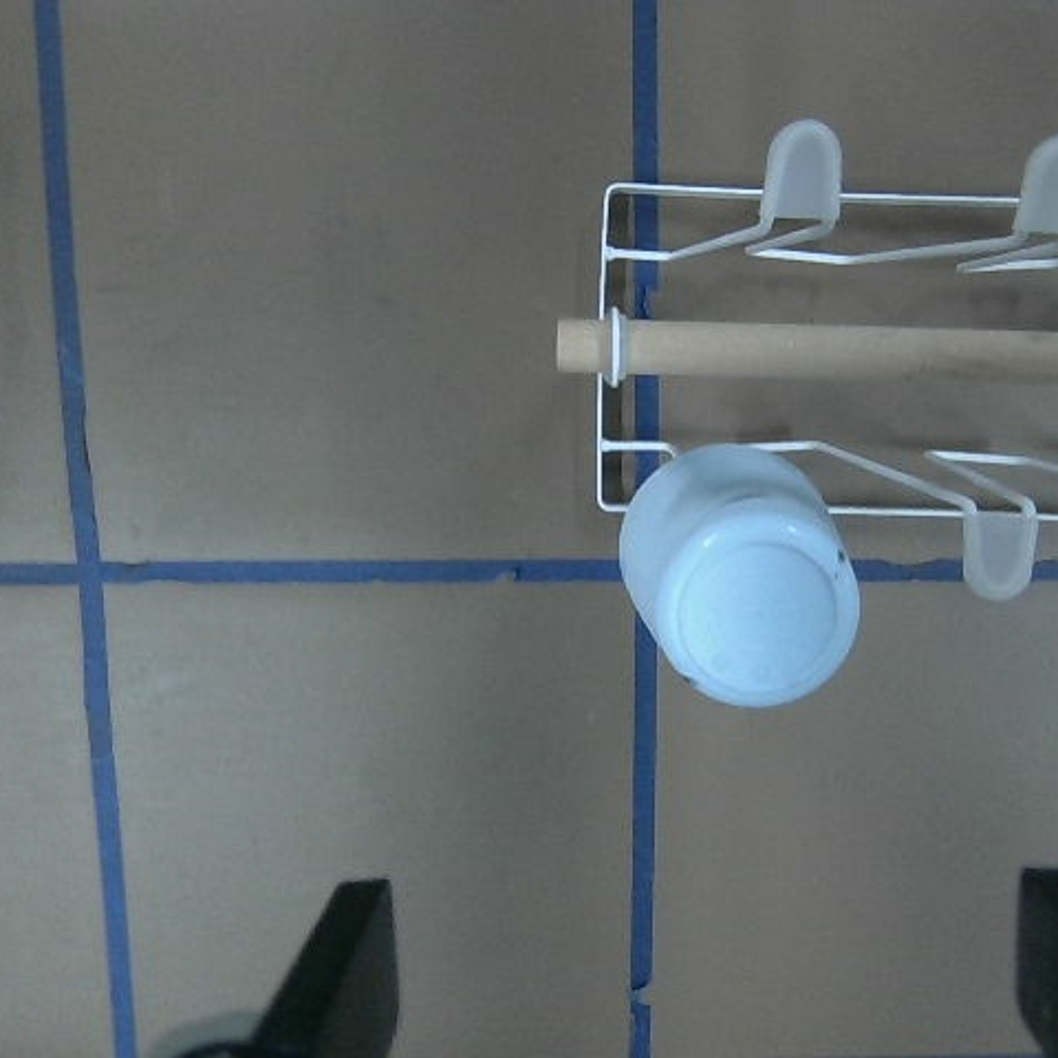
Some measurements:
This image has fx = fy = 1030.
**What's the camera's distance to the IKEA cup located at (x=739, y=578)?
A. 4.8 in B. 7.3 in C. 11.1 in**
C.

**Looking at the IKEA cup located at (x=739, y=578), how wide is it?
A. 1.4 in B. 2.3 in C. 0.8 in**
B.

